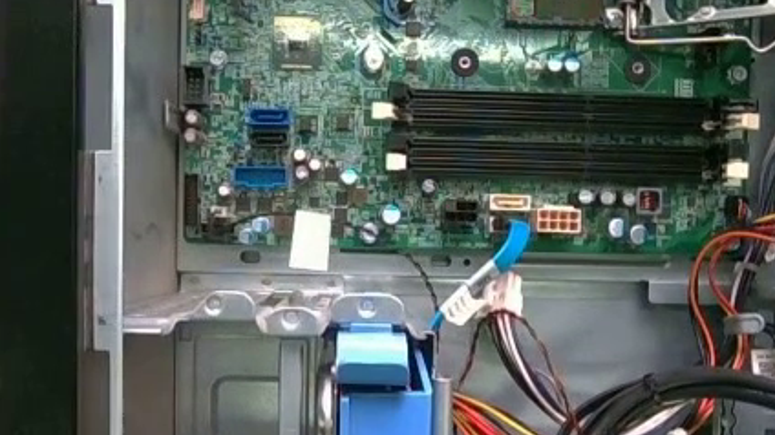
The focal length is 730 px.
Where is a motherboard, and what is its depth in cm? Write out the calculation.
Location: (412, 70)
Endpoints: (187, 34), (746, 44)
Apparent size = √((746 − 187)² + (44 − 34)²) = 559 px
True size ≈ 23.9 cm
Distance from the camera = focal length × true size ÷ apparent size = 730 × 23.9 ÷ 559 = 31.2 cm
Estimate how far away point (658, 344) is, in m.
0.327
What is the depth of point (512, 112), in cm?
30.4
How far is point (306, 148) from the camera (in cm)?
30.3
